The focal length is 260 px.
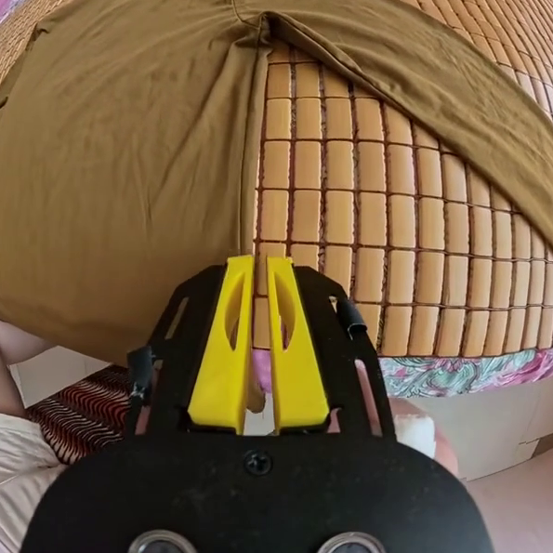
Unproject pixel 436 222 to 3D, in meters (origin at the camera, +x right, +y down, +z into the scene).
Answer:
(0.117, -0.037, 0.167)

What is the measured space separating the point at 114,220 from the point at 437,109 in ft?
0.938

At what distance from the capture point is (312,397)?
6.5cm

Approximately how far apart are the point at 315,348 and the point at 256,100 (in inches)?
7.46

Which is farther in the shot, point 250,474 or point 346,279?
point 346,279

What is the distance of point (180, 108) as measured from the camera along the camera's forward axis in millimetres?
184

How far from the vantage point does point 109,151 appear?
19.2 cm

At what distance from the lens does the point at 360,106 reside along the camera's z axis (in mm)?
166

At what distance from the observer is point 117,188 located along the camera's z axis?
19.2 cm

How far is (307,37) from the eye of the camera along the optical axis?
5.92 inches

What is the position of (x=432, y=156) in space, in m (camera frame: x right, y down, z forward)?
(0.120, -0.087, 0.163)

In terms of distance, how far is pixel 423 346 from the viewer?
0.173 meters

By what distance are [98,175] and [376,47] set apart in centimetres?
27.6

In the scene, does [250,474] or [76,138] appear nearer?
[250,474]

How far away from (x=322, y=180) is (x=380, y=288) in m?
0.086

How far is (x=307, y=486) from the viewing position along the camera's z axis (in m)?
0.043

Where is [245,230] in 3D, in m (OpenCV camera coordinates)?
(-0.022, -0.032, 0.182)

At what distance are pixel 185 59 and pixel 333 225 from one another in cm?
20.9

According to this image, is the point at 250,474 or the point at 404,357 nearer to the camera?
the point at 250,474

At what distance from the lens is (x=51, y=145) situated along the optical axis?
0.648ft

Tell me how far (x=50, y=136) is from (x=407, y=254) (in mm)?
377
